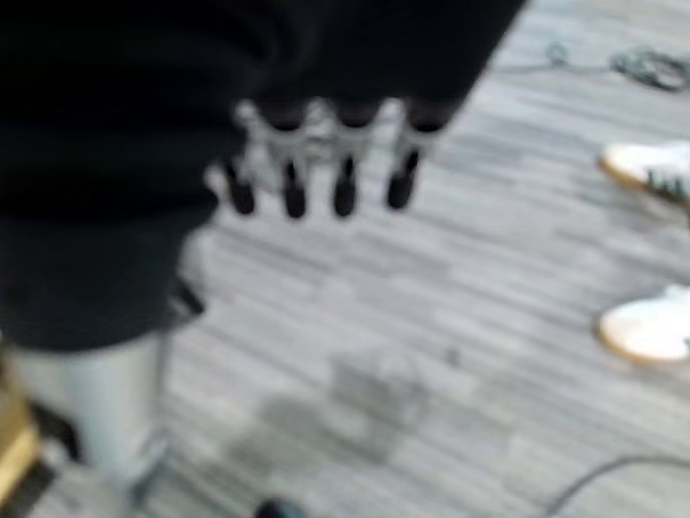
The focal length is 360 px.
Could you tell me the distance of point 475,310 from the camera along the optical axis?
2.251ft

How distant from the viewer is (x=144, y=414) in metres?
0.12

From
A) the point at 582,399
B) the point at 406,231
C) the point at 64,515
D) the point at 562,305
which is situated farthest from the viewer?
the point at 406,231

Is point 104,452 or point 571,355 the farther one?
point 571,355

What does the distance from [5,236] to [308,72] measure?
0.09 meters

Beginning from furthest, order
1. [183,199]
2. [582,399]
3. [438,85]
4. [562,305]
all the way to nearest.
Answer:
[562,305] > [582,399] > [438,85] > [183,199]

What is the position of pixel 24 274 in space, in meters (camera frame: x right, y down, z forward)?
(-0.079, 0.004, 0.085)

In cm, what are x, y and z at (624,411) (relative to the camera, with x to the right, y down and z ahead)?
(44.3, 24.3, 58.5)

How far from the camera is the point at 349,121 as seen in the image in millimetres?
144

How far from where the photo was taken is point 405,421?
56.9cm

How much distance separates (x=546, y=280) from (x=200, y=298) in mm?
680

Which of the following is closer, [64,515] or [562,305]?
[64,515]

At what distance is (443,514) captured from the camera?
50.1cm

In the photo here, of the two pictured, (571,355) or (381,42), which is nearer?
(381,42)

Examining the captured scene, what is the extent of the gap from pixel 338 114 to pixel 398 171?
39 millimetres

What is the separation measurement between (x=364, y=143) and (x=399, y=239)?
2.071 feet

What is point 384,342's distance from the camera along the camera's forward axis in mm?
645

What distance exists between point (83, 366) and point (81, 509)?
587mm

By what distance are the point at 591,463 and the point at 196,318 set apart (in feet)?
2.25

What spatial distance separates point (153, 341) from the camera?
10.9cm

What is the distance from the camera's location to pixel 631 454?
549 mm

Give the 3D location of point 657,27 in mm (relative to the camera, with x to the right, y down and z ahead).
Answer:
(1111, -821, 1365)

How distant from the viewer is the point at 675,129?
3.334 ft
